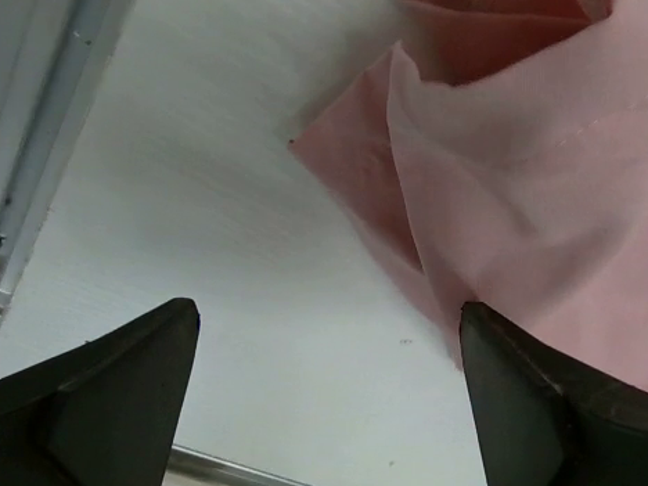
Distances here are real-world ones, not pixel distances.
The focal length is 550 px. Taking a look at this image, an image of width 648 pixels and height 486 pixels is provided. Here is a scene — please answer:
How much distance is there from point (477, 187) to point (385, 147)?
32mm

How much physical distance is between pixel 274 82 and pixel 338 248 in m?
0.070

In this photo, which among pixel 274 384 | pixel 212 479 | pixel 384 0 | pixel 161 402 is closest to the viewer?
pixel 161 402

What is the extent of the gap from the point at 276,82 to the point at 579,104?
8.9 centimetres

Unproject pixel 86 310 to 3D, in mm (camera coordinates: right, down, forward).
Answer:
(-100, 29, 233)

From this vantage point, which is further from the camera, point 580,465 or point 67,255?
point 67,255

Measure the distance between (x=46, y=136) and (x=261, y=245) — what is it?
8.6 cm

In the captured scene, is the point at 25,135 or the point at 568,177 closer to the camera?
the point at 568,177

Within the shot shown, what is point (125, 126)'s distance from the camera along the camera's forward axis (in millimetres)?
181

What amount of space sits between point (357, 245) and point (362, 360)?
68 millimetres

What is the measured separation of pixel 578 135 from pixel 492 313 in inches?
2.43

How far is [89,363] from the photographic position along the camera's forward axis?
0.322 ft

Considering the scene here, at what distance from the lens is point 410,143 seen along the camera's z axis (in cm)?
15.8

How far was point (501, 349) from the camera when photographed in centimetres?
10.7

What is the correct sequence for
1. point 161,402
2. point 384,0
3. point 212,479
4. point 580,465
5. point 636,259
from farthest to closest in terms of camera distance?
point 212,479
point 636,259
point 384,0
point 161,402
point 580,465

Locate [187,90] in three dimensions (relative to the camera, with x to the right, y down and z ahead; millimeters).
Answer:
(-43, -48, 174)

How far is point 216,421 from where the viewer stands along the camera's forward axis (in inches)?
11.13

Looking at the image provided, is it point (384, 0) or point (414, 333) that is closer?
point (384, 0)

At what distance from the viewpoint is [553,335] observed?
209mm

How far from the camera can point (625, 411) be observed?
0.071 meters

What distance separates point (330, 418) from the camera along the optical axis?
0.282 metres

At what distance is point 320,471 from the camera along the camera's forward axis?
12.36 inches

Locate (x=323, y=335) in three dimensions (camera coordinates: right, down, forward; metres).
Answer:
(0.000, 0.041, 0.243)
